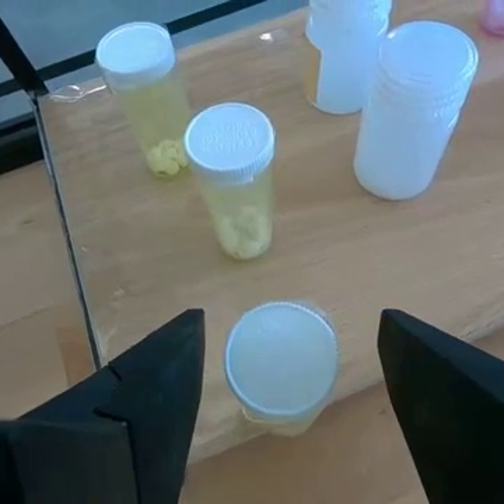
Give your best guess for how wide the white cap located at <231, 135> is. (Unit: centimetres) 2.7
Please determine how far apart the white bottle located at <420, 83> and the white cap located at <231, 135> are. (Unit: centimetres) 6.2
